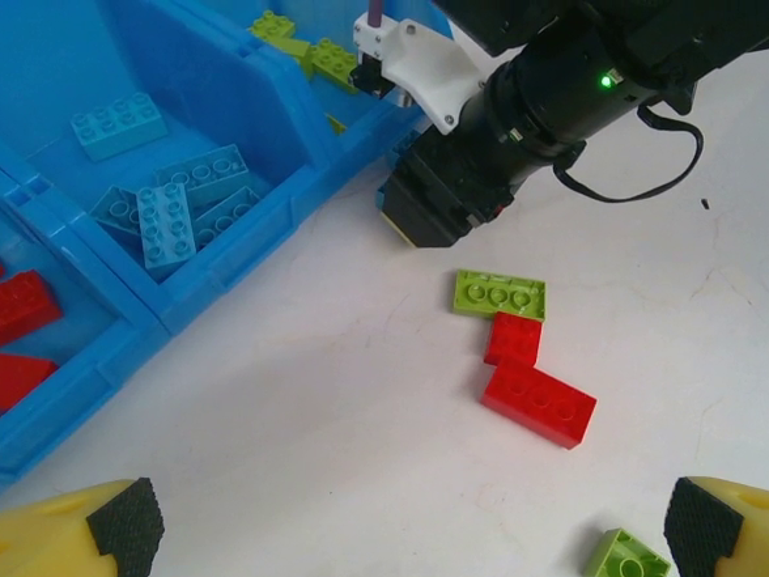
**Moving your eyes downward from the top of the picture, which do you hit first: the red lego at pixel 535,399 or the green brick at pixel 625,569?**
the red lego

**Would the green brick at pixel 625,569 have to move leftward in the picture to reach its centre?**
yes

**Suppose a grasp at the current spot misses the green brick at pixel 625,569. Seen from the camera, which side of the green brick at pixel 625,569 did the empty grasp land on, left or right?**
left

